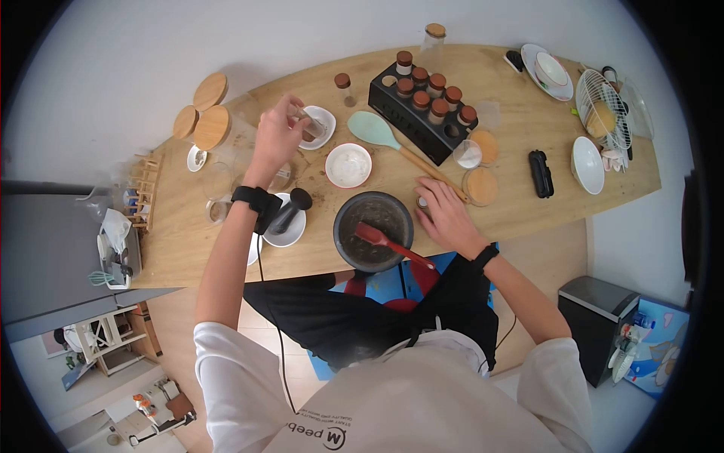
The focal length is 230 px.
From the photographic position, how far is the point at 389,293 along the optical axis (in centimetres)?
100.0

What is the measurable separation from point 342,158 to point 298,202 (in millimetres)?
131

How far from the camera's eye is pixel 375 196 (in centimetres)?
38.1

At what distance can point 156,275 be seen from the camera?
611mm

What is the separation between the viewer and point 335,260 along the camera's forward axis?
0.50m

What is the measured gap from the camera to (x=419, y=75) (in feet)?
1.13

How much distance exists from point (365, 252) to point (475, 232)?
222 mm

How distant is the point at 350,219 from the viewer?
417 mm

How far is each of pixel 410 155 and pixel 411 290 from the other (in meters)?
0.70

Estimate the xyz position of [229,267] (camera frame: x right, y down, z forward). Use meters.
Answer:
(-0.154, 0.051, 0.278)

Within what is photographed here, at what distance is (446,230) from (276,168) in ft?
1.02

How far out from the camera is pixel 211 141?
369mm

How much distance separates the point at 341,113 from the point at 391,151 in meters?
0.15

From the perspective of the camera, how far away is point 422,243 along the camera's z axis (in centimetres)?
44.0

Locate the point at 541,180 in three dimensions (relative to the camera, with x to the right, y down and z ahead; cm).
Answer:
(45.6, -11.2, 38.5)

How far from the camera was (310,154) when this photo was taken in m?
0.49

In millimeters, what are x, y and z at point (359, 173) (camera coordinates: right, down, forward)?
(29, -115, 469)

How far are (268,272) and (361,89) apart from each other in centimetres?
47.1
